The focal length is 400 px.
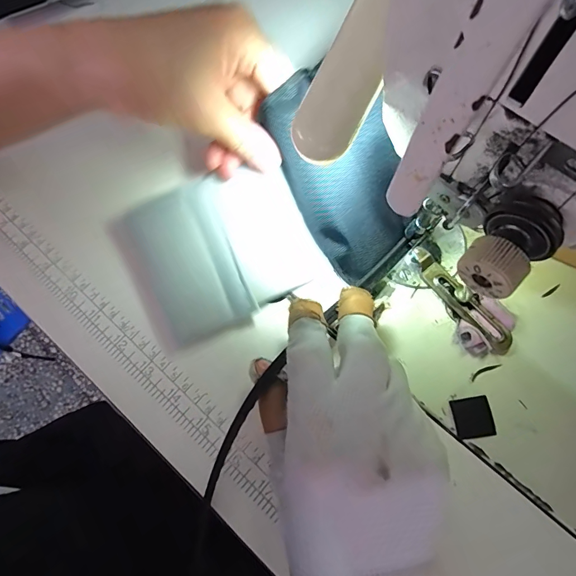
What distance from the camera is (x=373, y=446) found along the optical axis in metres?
0.161

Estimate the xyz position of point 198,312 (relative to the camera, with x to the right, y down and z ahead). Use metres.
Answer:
(-0.056, 0.015, 0.251)

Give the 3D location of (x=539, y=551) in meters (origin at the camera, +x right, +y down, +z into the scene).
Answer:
(0.132, 0.138, 0.208)

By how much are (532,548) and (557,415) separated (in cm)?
7.2

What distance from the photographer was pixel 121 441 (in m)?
0.380

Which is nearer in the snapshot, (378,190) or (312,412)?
(312,412)

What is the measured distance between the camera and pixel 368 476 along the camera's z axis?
0.513 feet

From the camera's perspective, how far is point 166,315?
0.831 feet

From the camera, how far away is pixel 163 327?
0.252m

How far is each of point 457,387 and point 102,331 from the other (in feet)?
0.733

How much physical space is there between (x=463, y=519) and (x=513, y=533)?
0.084ft

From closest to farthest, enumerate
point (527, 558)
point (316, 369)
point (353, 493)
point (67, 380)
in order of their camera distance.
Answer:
point (353, 493), point (316, 369), point (527, 558), point (67, 380)

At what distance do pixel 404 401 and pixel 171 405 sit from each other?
0.139 metres

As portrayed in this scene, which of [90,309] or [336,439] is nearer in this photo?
[336,439]

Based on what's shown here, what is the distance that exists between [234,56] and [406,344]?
19.2 cm

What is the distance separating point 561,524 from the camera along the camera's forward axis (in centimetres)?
21.2

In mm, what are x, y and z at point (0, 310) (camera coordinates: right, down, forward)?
(-568, 43, 783)

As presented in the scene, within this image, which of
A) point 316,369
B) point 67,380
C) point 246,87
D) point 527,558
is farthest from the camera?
point 67,380

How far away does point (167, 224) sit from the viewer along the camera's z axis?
0.255 m

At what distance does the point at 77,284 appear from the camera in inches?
10.51

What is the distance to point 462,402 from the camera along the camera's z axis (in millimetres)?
233

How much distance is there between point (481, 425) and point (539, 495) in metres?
0.044

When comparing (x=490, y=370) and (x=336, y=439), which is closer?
(x=336, y=439)
